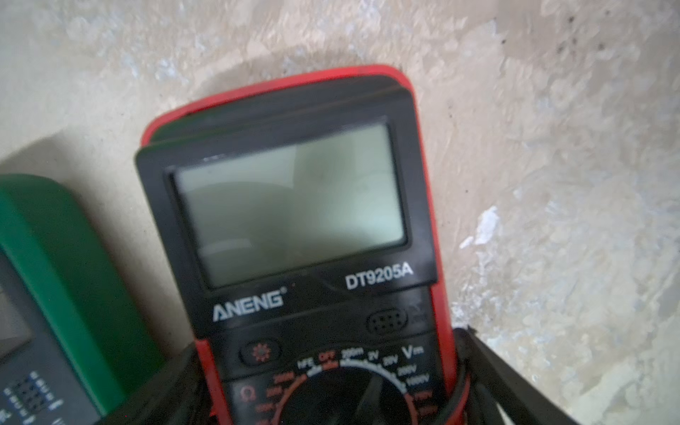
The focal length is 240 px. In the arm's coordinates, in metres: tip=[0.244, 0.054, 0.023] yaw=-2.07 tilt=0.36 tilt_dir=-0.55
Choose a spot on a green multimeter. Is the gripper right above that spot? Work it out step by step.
Green multimeter: at (79, 350)
Spot straight below the gripper: (337, 346)
Gap right in the image: about -0.085 m
Gap up in the image: about 0.008 m
Image right, in the arm's axes = (cos(yaw), sin(yaw)) = (cos(-2.07), sin(-2.07)) = (-0.479, -0.878)
Image up, in the arm's axes = (-sin(yaw), cos(yaw)) = (0.878, -0.479)
Move = gap right * image right + gap up * image up = -0.085 * (-0.479, -0.878) + 0.008 * (0.878, -0.479) = (0.048, 0.071) m
New position = tip + move = (0.244, 0.054) + (0.048, 0.071) = (0.292, 0.125) m
Length of the move = sqrt(0.048^2 + 0.071^2) = 0.086 m
Lined up (within 0.02 m)? 0.086 >= 0.02, so no
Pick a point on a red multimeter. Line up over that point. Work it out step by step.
Red multimeter: at (294, 285)
Spot straight below the gripper: (337, 346)
Gap right in the image: about -0.013 m
Gap up in the image: about 0.032 m
Image right, in the arm's axes = (cos(yaw), sin(yaw)) = (cos(-2.07), sin(-2.07)) = (-0.479, -0.878)
Image up, in the arm's axes = (-sin(yaw), cos(yaw)) = (0.878, -0.479)
Move = gap right * image right + gap up * image up = -0.013 * (-0.479, -0.878) + 0.032 * (0.878, -0.479) = (0.034, -0.004) m
New position = tip + move = (0.244, 0.054) + (0.034, -0.004) = (0.278, 0.050) m
Length of the move = sqrt(0.034^2 + (-0.004)^2) = 0.034 m
Lined up to begin with (within 0.02 m)? 0.034 >= 0.02, so no
